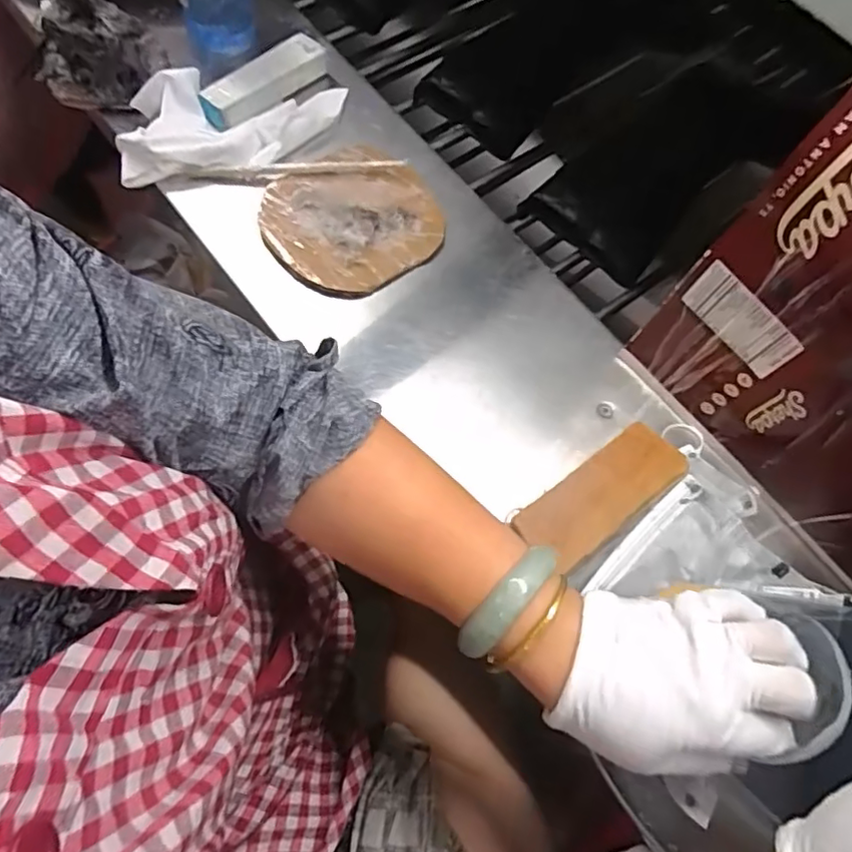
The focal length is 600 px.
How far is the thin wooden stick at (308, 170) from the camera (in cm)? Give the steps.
Endpoints: (186, 175), (405, 165)
Actual size ≈ 20.3 cm
Apparent size = √((405 − 186)² + (175 − 165)²) = 219 px
Distance = focal length × actual size ÷ apparent size = 600 × 20.3 ÷ 219 = 55.6 cm
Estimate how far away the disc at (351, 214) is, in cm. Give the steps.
Endpoints: (277, 262), (421, 178)
Actual size ≈ 14.9 cm
Apparent size = √((421 − 277)² + (262 − 178)²) = 167 px
Distance = focal length × actual size ÷ apparent size = 600 × 14.9 ÷ 167 = 53.5 cm
